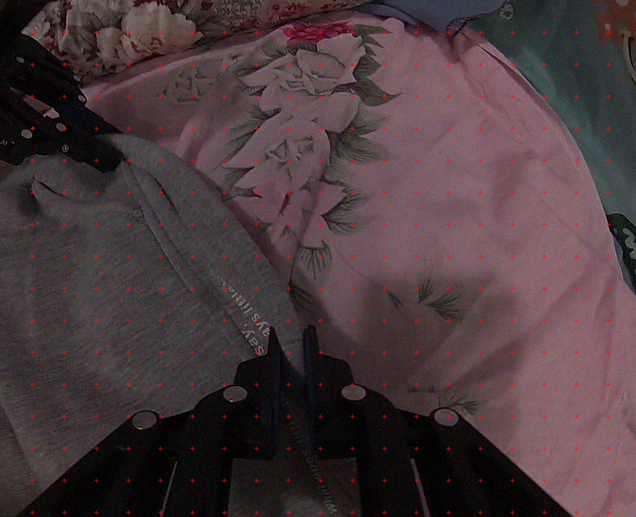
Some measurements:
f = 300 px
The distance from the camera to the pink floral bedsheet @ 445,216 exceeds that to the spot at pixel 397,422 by 10.6 centimetres.
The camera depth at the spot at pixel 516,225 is 16.4 centimetres.
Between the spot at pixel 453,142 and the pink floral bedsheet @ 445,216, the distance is 6.3 centimetres.
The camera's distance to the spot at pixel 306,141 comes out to 18.6 centimetres.
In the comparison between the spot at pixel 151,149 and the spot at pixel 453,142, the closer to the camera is the spot at pixel 151,149.
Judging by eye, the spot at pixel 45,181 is 14.5 centimetres from the camera.
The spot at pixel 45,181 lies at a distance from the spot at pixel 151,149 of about 9.4 centimetres.
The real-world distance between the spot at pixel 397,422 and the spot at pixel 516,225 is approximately 16.0 centimetres.
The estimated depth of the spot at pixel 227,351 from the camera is 13.5 centimetres.
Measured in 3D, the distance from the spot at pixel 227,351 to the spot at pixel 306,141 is 13.7 centimetres.
